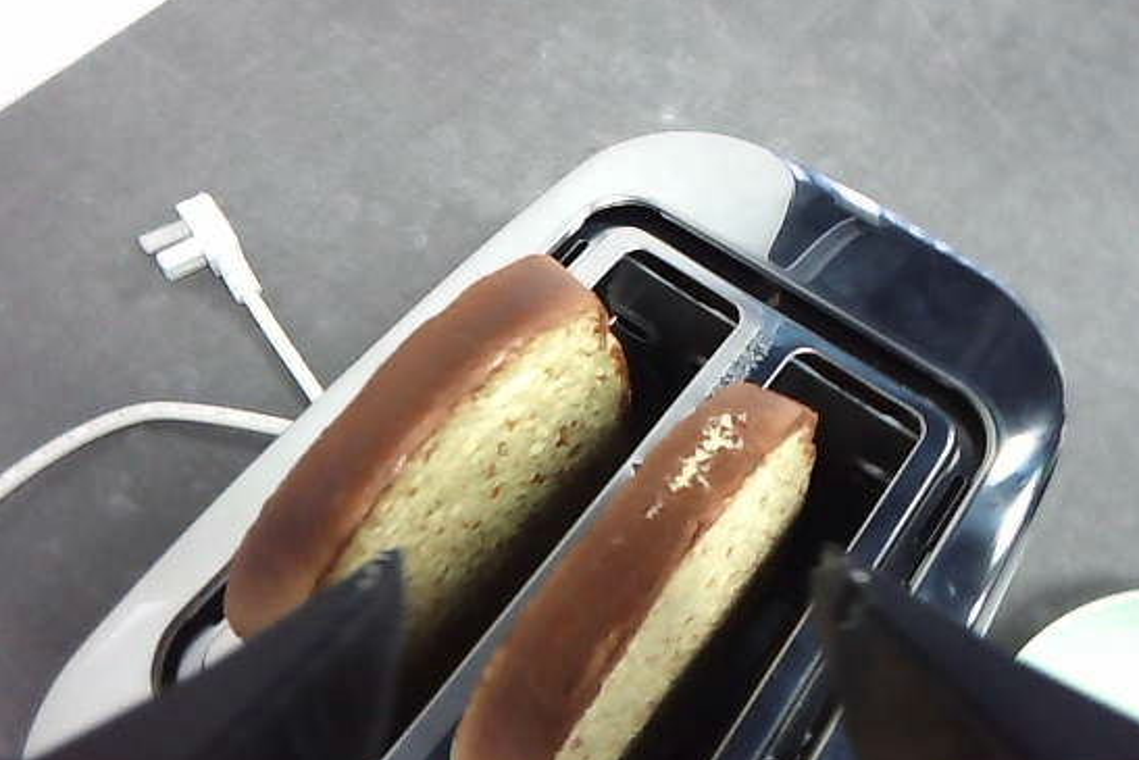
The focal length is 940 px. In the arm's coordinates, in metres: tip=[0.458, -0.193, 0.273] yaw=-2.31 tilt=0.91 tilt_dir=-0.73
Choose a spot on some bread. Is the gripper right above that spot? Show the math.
Bread: pixel (621, 617)
Spot straight below the gripper: (613, 626)
Offset right in the image ≈ 0.001 m
Offset up in the image ≈ 0.001 m
Image right, in the arm's axes = (cos(yaw), sin(yaw)) = (cos(-2.31), sin(-2.31)) = (-0.674, -0.739)
Image up, in the arm's axes = (-sin(yaw), cos(yaw)) = (0.739, -0.674)
Move = offset right · image right + offset up · image up = 0.001 · (-0.674, -0.739) + 0.001 · (0.739, -0.674) = (0.000, -0.001) m
Target = tip + move = (0.458, -0.193) + (0.000, -0.001) = (0.458, -0.194) m
Distance to move = √(0.000² + (-0.001)²) = 0.001 m
Lined up (within 0.02 m)? 0.001 < 0.02, so yes
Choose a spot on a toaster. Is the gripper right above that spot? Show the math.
Toaster: pixel (736, 267)
Spot straight below the gripper: (613, 626)
Offset right in the image ≈ 0.032 m
Offset up in the image ≈ 0.109 m
Image right, in the arm's axes = (cos(yaw), sin(yaw)) = (cos(-2.31), sin(-2.31)) = (-0.674, -0.739)
Image up, in the arm's axes = (-sin(yaw), cos(yaw)) = (0.739, -0.674)
Move = offset right · image right + offset up · image up = 0.032 · (-0.674, -0.739) + 0.109 · (0.739, -0.674) = (0.059, -0.097) m
Target = tip + move = (0.458, -0.193) + (0.059, -0.097) = (0.517, -0.290) m
Distance to move = √(0.059² + (-0.097)²) = 0.114 m
Lined up (within 0.02 m)? 0.114 ≥ 0.02, so no
